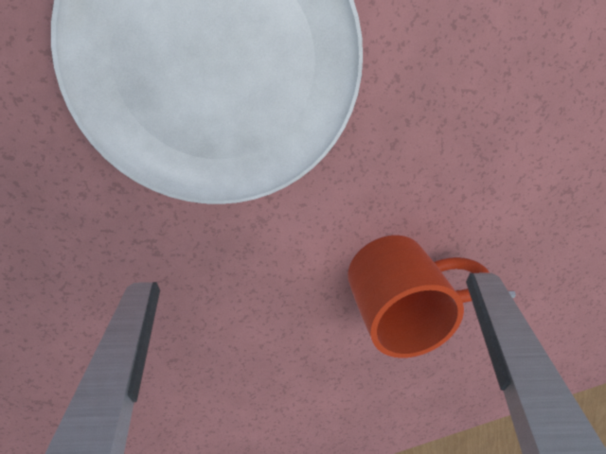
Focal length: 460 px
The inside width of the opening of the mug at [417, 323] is 0.062 m.
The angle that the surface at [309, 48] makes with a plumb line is 90 degrees.
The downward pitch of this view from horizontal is 56 degrees.
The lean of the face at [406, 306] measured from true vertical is 2 degrees.
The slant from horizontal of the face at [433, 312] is 89 degrees.
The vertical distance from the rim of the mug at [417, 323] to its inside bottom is 0.061 m.
